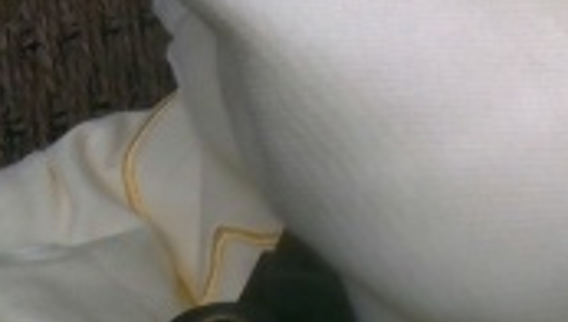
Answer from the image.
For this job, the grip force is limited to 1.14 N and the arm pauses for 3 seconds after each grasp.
How far from the camera would you say the surface at (264, 317) is? -> ~7.5 cm
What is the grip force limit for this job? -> 1.14 N
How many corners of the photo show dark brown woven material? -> One corner.
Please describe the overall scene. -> A pale, finely ribbed surface resembling fabric fills much of the right side, beside rumpled cream cloth with golden trim. A dark brown woven surface appears at the upper left. A dark object, probably part of the gripper, is visible at the bottom edge.
What's the distance to the cream cloth at (471, 103) from the camera position? -> ~6.6 cm
From this vantage point, how far off is the surface at (359, 202)? -> ~7.1 cm
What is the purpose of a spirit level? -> A spirit level is used to check whether a surface is horizontal or vertical.
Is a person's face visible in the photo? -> No, there is no face visible in the photo.
